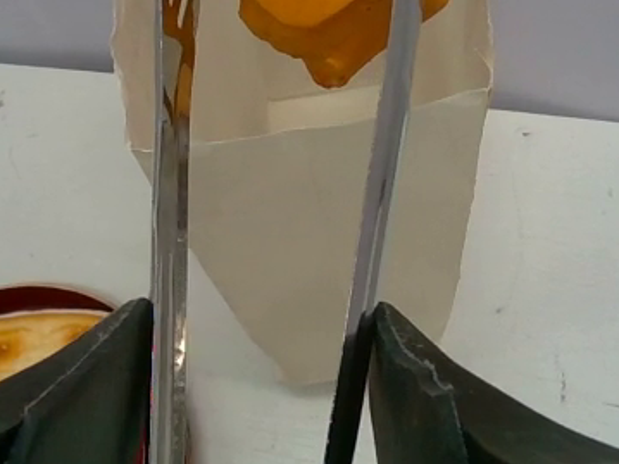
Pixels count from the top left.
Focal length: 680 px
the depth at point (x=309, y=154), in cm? The camera sees point (x=309, y=154) at a depth of 23.7 centimeters.
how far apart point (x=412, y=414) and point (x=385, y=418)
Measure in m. The real-world distance between point (x=412, y=414) and point (x=385, y=418) is approximately 0.026 meters.
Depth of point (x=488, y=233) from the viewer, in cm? Point (x=488, y=233) lies at roughly 52.6 centimeters from the camera.
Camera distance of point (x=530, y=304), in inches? From where the picture was taken, point (x=530, y=304) is about 19.5 inches away.
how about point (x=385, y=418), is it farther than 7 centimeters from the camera yes
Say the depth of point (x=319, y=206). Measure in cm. The distance between the lens and point (x=319, y=206) is 26.9 centimeters.
